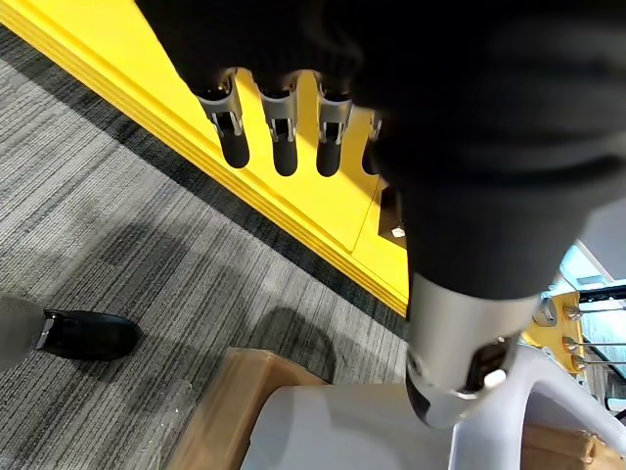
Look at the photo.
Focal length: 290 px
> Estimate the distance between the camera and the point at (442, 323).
about 6.6 cm
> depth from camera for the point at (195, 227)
about 56.2 cm
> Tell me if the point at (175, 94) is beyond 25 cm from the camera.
yes
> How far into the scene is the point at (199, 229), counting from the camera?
about 56.4 cm
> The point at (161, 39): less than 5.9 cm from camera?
no
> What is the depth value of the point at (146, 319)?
about 48.2 cm
